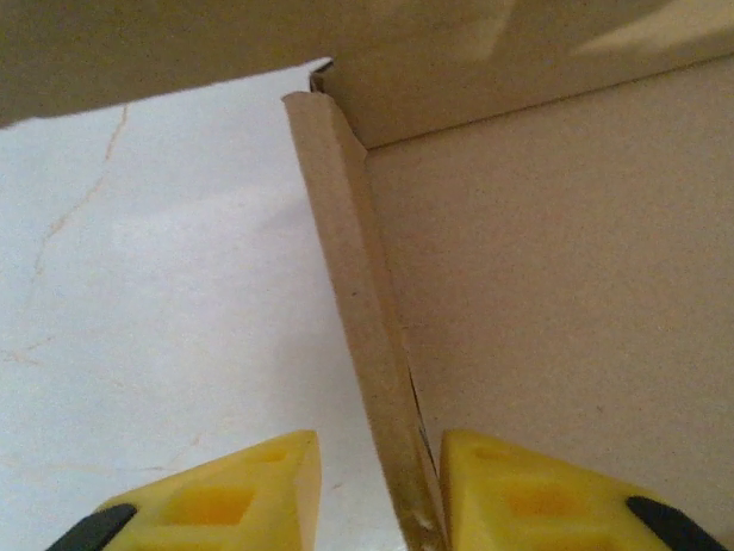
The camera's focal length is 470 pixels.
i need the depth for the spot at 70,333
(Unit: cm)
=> approximately 13.2 cm
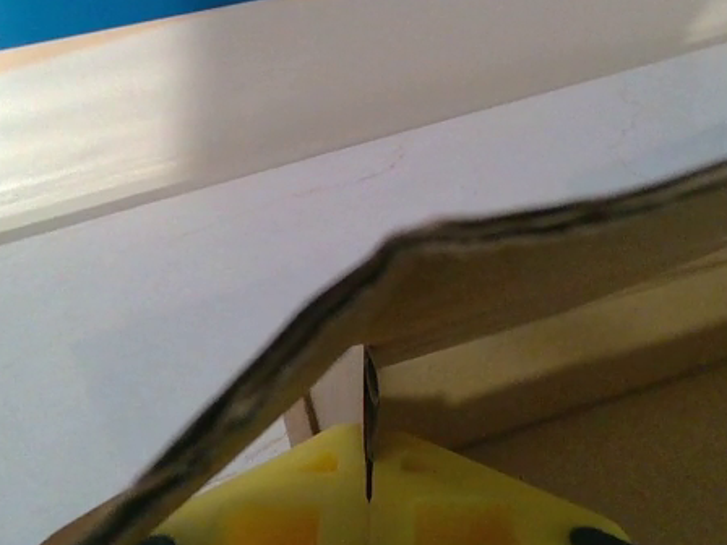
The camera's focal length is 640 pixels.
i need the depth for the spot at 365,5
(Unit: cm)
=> approximately 52.8 cm
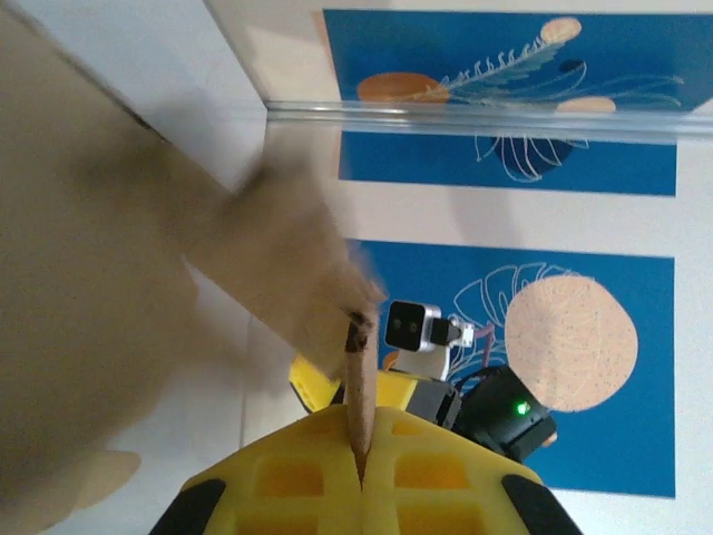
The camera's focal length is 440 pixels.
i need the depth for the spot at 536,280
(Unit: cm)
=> approximately 78.3 cm
